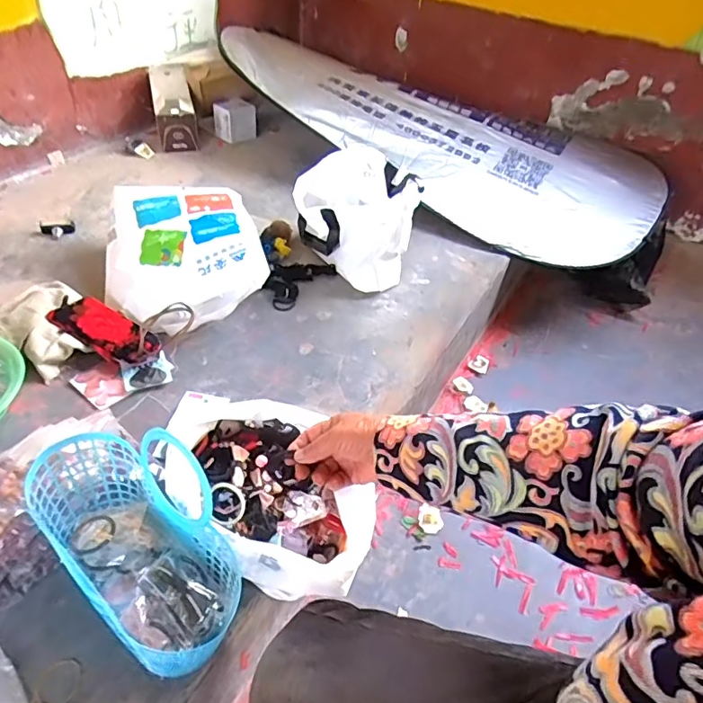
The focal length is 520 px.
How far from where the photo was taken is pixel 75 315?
0.924 m

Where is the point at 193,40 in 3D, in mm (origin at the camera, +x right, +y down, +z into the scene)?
(-535, -1054, 1769)

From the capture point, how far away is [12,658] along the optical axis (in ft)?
1.893

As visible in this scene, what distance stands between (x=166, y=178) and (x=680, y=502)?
1.487 m

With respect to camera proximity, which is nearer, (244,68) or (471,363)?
(471,363)

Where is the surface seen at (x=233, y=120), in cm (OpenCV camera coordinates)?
(-37.6, -73.3, 165.7)

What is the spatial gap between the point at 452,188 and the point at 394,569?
0.991 metres

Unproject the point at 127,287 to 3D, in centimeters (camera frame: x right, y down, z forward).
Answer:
(-43.2, -12.4, 100.3)

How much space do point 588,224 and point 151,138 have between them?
1.371 metres

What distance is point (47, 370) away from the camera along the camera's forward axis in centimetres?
86.9

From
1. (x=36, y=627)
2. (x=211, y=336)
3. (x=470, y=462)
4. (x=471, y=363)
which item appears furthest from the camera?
(x=471, y=363)

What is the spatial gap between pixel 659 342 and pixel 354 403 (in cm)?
99.9

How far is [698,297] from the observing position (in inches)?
61.79

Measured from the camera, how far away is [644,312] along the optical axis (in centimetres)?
148.5

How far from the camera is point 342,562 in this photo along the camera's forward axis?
598 millimetres

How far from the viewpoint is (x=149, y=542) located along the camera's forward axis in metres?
0.608

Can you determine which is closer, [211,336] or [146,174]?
[211,336]

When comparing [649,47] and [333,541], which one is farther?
[649,47]

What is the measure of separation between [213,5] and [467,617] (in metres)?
1.965

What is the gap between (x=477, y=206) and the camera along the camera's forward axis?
1384 millimetres

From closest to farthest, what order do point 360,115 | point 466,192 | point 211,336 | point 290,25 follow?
point 211,336 → point 466,192 → point 360,115 → point 290,25

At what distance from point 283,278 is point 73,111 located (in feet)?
2.976

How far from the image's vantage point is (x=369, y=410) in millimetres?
898
